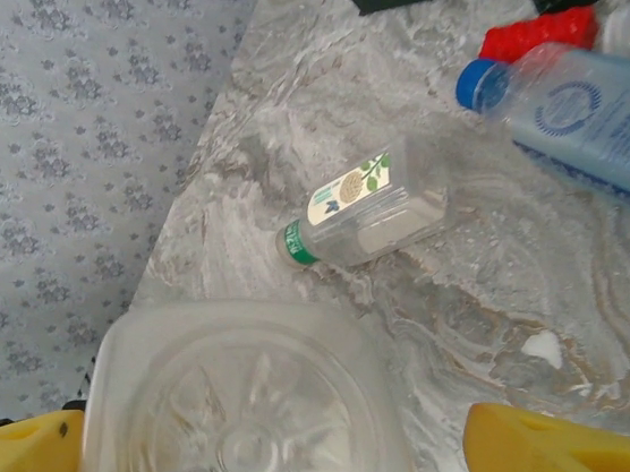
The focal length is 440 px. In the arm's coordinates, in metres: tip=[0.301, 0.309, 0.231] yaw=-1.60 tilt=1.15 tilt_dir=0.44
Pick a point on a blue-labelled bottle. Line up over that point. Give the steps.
Blue-labelled bottle: pixel (562, 101)
Going straight down, the gripper lands at: (580, 466)
Offset right in the image ≈ 0.061 m (as if seen from straight overhead; perspective puts the point's pixel left of the landing spot)
Offset up in the image ≈ 0.161 m
Image right, in the arm's axes = (cos(yaw), sin(yaw)) = (cos(-1.60), sin(-1.60)) = (-0.029, -1.000)
Image up, in the arm's axes = (-sin(yaw), cos(yaw)) = (1.000, -0.029)
Move = offset right × image right + offset up × image up = 0.061 × (-0.029, -1.000) + 0.161 × (1.000, -0.029) = (0.159, -0.066) m
New position = tip + move = (0.301, 0.309) + (0.159, -0.066) = (0.460, 0.243) m
Distance to move = √(0.159² + (-0.066)²) = 0.172 m
Lined up before moving (within 0.02 m)? 0.172 ≥ 0.02, so no
